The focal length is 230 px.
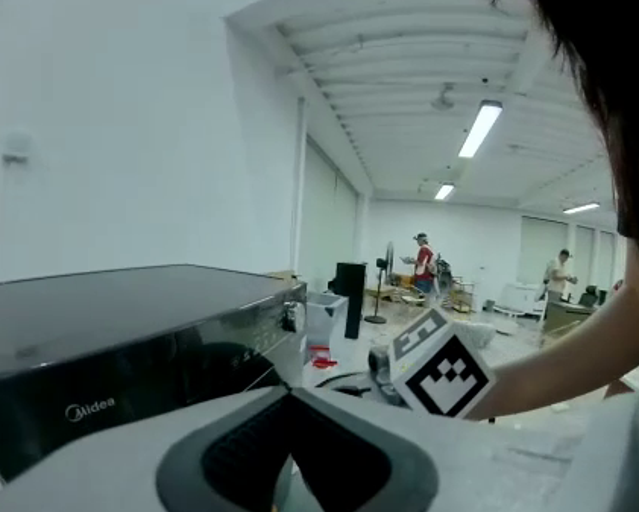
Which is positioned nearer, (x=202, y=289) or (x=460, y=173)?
(x=202, y=289)

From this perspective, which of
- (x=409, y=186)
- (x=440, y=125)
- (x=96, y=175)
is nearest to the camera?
(x=96, y=175)

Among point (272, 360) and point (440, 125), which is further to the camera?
point (440, 125)

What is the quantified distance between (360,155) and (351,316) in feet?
8.807

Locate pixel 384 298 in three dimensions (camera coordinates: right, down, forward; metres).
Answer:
(1.513, 0.962, 5.189)

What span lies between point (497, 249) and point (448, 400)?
6.265 metres

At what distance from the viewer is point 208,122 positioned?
103.5cm

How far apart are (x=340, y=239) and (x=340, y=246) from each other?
14.9cm

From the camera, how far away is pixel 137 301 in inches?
10.41

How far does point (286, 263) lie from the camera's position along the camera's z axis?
2035 mm

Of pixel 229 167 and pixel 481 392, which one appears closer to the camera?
pixel 481 392

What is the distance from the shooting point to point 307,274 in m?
2.877

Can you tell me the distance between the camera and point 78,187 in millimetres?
509

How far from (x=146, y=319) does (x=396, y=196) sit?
5.947 metres

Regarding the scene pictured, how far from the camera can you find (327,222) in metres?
3.416

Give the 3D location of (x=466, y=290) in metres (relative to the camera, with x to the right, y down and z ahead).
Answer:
(3.487, 0.766, 5.005)

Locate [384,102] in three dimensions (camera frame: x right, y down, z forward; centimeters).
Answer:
(74.3, -166.7, 226.7)

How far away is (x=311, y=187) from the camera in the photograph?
2.782m

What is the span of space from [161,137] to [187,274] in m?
0.713

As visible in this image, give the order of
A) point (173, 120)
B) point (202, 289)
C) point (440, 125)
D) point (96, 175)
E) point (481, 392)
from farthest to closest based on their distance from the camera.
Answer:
point (440, 125) → point (173, 120) → point (96, 175) → point (202, 289) → point (481, 392)

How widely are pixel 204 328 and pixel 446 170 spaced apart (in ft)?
15.375

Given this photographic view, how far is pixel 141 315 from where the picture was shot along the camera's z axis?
0.722 feet

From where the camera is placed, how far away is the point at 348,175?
4.189 metres
